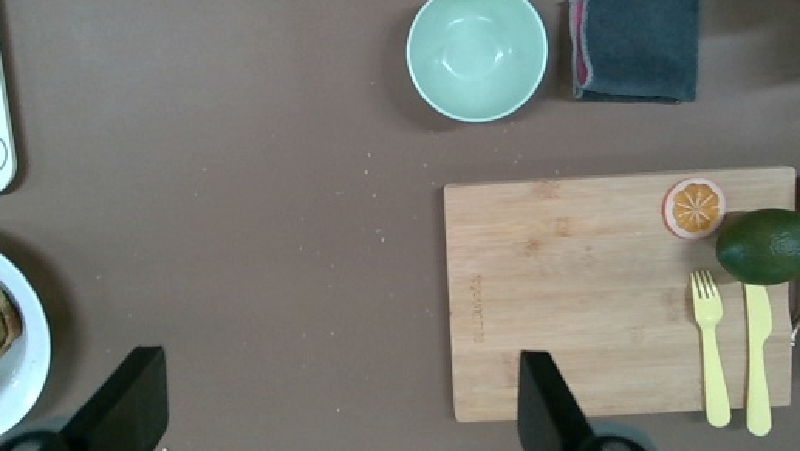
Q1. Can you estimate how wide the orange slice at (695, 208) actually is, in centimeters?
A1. I'd say 5.9 cm.

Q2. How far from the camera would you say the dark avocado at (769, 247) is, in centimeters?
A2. Estimated at 50.7 cm.

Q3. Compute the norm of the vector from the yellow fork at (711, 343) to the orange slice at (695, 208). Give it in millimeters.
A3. I get 134 mm.

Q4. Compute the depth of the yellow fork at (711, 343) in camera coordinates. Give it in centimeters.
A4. About 57.3 cm from the camera.

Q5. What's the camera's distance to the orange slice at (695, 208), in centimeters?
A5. 55.8 cm, roughly.

